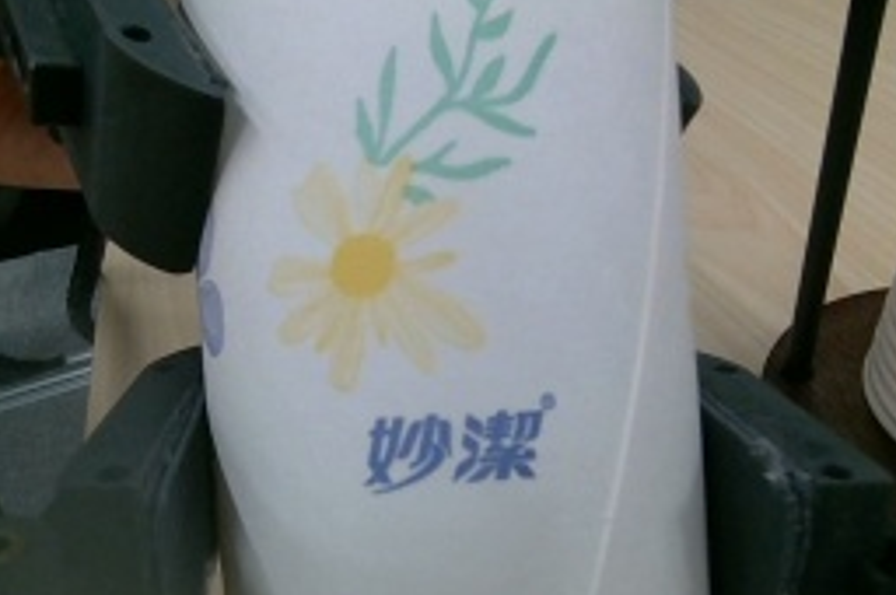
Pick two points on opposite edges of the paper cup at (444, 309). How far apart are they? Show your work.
True size ≈ 4.4 cm
Edges: (206, 325), (685, 294)
Size in the image = sqrt((685 - 206)^2 + (325 - 294)^2) = 480 px
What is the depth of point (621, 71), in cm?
6.3
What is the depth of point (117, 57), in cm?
6.4
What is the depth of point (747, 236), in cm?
27.6
